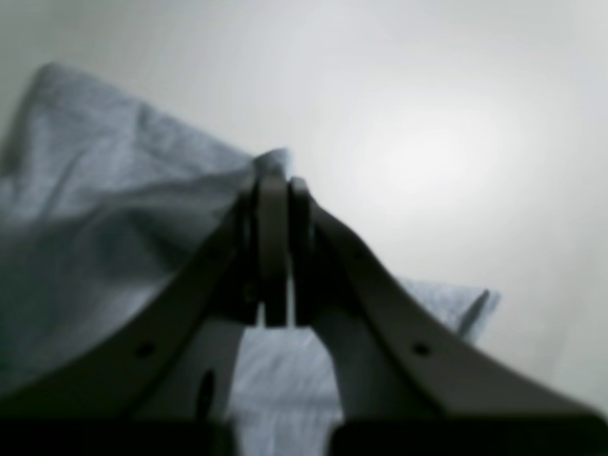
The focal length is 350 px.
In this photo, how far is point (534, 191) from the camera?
26.4 centimetres

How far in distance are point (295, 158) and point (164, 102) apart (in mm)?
75

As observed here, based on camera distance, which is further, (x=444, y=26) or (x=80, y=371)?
(x=444, y=26)

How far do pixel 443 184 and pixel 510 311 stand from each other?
0.114m

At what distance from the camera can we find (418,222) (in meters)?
0.231

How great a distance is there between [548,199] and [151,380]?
0.305 metres

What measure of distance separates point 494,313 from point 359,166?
0.502 ft

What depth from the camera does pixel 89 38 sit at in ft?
0.523

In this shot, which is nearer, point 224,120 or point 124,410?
point 124,410

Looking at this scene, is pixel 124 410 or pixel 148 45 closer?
pixel 124 410

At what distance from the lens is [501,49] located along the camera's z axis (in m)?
0.243

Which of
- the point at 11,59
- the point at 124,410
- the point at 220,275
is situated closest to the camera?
the point at 124,410

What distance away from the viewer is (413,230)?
0.230 m

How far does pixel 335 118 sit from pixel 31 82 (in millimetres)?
154

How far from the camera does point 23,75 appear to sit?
0.498ft

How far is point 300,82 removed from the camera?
19.6cm

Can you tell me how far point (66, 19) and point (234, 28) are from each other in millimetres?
79

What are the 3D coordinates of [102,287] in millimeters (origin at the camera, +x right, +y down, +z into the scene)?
(-93, 28, 156)

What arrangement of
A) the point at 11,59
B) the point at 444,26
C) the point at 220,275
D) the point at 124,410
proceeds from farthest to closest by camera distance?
the point at 444,26
the point at 11,59
the point at 220,275
the point at 124,410

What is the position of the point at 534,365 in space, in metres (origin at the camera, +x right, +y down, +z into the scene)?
(0.180, 0.107, 0.279)

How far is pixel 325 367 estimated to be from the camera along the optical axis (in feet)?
0.694

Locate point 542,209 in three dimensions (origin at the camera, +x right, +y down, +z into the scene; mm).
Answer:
(178, -14, 268)

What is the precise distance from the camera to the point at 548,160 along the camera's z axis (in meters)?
0.267
